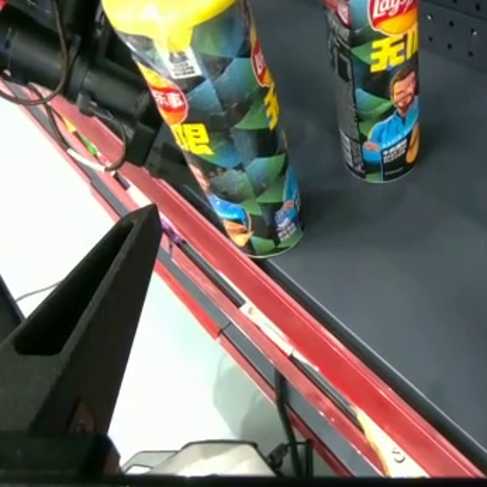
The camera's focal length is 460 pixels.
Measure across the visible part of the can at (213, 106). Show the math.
Real size ≈ 6.4 cm
Endpoints: (170, 130), (270, 76)
Size in pixels = √((270 − 170)² + (130 − 76)²) = 114 px
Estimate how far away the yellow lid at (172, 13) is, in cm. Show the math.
Real size ≈ 5.1 cm
Endpoints: (106, 13), (220, 13)
Size in pixels = 220 − 106 = 114 px
Depth = focal length × real size ÷ size in pixels = 460 × 5.1 ÷ 114 = 20.6 cm
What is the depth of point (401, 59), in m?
0.293
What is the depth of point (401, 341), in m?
0.312
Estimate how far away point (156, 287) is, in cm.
153.2
